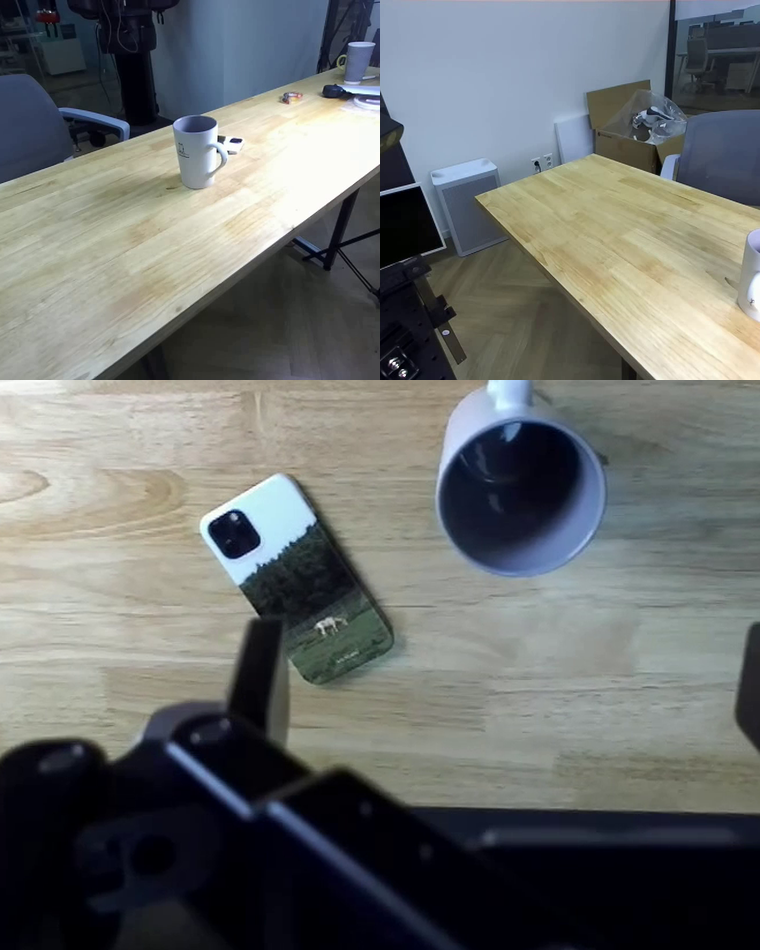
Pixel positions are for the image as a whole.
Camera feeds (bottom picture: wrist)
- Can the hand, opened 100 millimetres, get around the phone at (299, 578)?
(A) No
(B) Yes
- B
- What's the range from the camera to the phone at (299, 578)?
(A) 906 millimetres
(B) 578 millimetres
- B
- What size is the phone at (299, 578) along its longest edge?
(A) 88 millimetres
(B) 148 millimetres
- B
